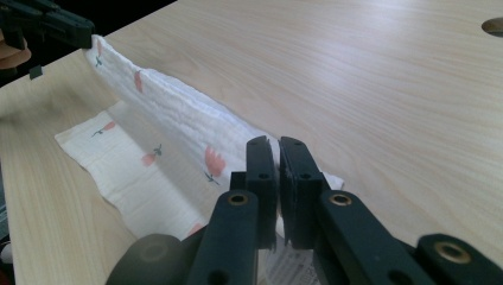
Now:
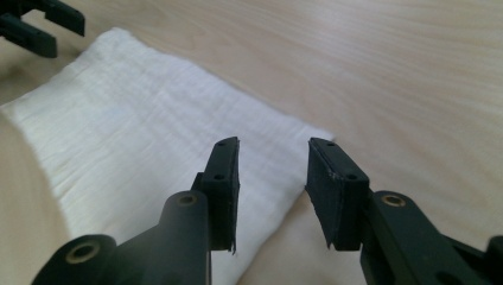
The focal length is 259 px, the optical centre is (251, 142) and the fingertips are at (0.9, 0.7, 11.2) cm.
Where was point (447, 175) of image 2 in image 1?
[427, 219]
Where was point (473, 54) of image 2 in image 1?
[448, 124]
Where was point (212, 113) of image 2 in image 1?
[239, 151]
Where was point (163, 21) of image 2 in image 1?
[197, 72]
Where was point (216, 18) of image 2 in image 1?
[242, 74]
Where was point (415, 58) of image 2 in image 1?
[404, 123]
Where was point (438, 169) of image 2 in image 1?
[420, 214]
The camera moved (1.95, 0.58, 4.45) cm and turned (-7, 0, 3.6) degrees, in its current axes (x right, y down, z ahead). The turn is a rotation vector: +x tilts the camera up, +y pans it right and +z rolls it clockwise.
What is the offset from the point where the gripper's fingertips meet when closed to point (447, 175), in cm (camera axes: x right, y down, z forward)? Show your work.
In image 1: (427, 219)
Lens distortion: small
Without the rotation = (427, 219) rotated by (7, 0, -3.6) degrees = (426, 175)
Shift in x = 426 - 447 = -21 px
Pixels from centre = 426 - 251 = 175 px
Depth = (focal length * move right - pixels from centre * move ahead) / shift = (259 * 1.95 - 175 * 4.45) / (-21) = (505.05 - 778.75) / (-21) = -273.7 / (-21) = 13.0 cm
Right of the camera ≈ 10.0 cm
Down from the camera ≈ 1.7 cm
Offset = (right, down, depth) - fingertips = (10.0, 1.7, 13.0) - (0.9, 0.7, 11.2) = (9.1, 1.0, 1.8) cm
Between the fingers? no
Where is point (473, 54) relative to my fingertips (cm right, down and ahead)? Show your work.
In image 1: (448, 124)
Lens distortion: small
Without the rotation = (448, 124) rotated by (7, 0, -3.6) degrees = (449, 79)
Shift in y = 79 - 54 = 25 px
Pixels from centre = 79 - 142 = -63 px
Depth = (focal length * move down - pixels from centre * move ahead) / shift = (259 * 0.58 - (-63) * 4.45) / 25 = (150.22 - (-280.35)) / 25 = 430.57 / 25 = 17.2 cm
Right of the camera ≈ 15.0 cm
Down from the camera ≈ -5.9 cm
Offset = (right, down, depth) - fingertips = (15.0, -5.9, 17.2) - (0.9, 0.7, 11.2) = (14.1, -6.6, 6.0) cm
Between the fingers? no
